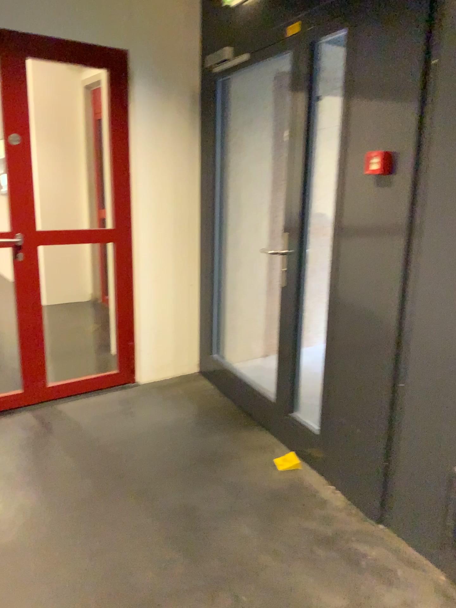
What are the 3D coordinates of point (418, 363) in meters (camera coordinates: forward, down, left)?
(1.95, 0.24, -0.73)

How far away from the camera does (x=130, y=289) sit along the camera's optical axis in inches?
136

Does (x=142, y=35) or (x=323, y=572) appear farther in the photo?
(x=142, y=35)

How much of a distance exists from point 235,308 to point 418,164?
2.13 m

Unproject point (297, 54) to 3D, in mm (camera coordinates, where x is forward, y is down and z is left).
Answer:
(2537, -1242, -341)

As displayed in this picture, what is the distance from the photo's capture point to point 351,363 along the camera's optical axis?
226 cm

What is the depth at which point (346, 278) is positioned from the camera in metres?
2.23

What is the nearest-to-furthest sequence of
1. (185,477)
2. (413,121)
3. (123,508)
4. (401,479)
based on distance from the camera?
(413,121), (401,479), (123,508), (185,477)

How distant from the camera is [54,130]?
9.98ft

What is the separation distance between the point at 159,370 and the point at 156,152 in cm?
149

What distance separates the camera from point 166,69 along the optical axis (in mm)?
3170

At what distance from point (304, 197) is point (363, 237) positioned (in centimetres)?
53

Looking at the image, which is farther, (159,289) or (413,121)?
(159,289)

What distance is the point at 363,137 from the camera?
2053 millimetres

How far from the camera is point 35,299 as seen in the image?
9.95 feet

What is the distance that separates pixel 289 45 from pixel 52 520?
2488 mm

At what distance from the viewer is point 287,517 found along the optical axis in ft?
7.16

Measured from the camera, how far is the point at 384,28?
1952 millimetres

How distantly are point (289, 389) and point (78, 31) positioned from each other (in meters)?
2.35

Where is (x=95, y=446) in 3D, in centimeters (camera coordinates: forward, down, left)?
(270, 77, 72)

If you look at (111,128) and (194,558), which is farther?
(111,128)

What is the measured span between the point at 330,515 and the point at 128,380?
1.82 m

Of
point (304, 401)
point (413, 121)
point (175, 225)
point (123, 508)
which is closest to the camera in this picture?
point (413, 121)
